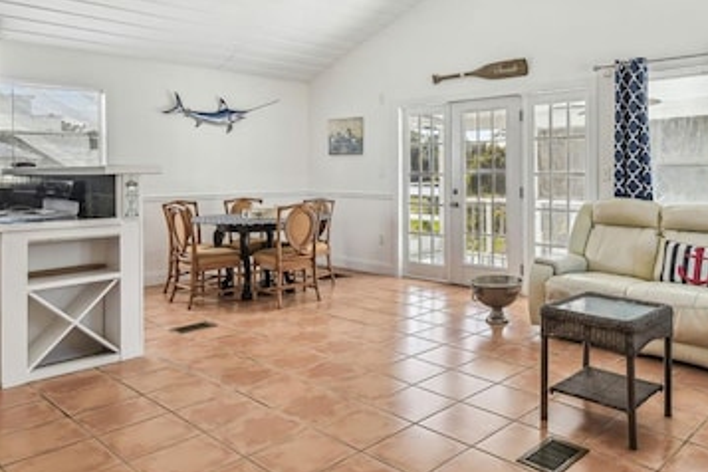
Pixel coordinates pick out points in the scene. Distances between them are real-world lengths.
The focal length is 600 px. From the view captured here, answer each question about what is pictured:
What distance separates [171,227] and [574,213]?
12.3 ft

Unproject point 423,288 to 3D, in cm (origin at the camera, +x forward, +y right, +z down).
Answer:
(623, 75, 54)

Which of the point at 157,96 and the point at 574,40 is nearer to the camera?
the point at 574,40

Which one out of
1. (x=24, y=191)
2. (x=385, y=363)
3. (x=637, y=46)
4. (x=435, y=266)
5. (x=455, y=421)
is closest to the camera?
(x=455, y=421)

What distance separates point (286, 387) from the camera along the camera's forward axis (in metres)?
3.54

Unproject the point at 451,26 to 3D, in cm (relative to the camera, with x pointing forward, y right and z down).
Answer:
(610, 104, -222)

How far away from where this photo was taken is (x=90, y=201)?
4220 millimetres

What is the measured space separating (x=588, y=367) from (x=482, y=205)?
9.93 ft

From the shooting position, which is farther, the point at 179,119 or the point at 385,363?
the point at 179,119

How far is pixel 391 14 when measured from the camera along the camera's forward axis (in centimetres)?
654

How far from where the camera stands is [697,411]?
289cm

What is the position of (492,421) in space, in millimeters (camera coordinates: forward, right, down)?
(2922, 693, 905)

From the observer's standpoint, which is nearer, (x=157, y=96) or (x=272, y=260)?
(x=272, y=260)

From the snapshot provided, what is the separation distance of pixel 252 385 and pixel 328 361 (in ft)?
1.79

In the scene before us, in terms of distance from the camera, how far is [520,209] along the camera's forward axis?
18.5 feet

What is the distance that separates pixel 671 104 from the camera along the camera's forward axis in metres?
4.51

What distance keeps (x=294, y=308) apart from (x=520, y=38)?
10.8ft

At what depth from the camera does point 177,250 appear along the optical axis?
5.97m

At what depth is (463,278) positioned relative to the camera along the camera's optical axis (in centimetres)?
631

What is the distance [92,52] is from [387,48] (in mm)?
3068

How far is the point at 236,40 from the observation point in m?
6.57

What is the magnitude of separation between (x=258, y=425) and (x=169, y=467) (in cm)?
47

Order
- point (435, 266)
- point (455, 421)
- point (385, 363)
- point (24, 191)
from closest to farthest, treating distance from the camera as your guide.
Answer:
1. point (455, 421)
2. point (385, 363)
3. point (24, 191)
4. point (435, 266)
